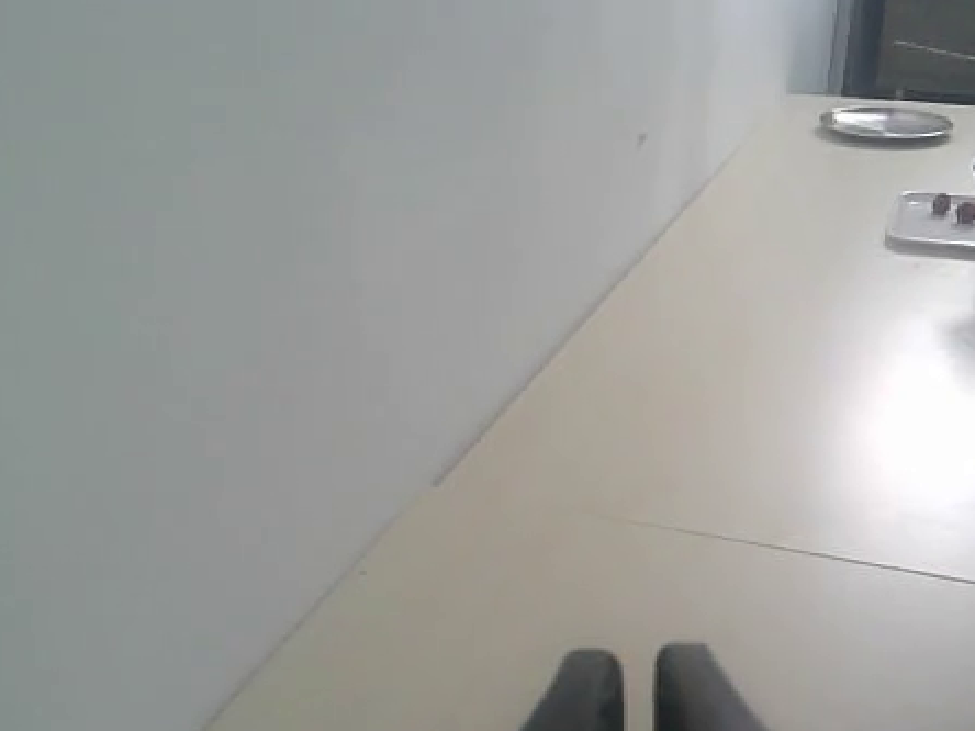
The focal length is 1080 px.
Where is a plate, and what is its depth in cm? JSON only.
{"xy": [859, 121], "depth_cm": 151.4}
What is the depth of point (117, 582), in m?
0.437
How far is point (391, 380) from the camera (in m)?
0.622
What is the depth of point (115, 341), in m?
0.408
